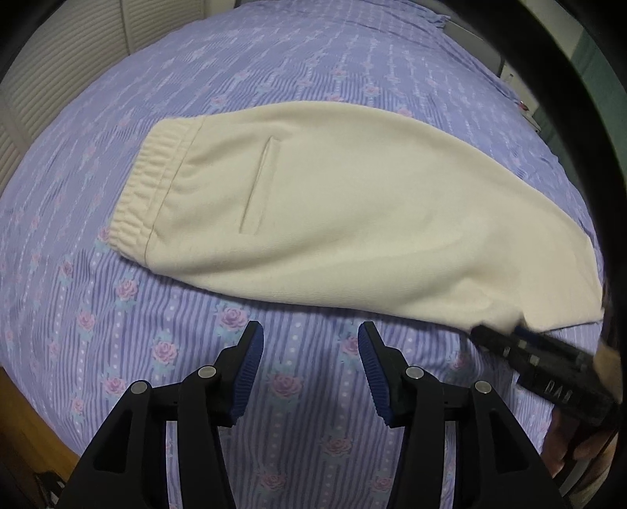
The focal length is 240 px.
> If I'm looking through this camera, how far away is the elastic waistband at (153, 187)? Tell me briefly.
About 6.4 in.
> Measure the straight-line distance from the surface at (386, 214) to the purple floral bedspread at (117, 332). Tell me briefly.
That's roughly 9.6 in.
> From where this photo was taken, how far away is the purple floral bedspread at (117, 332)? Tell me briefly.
5.6 in from the camera.
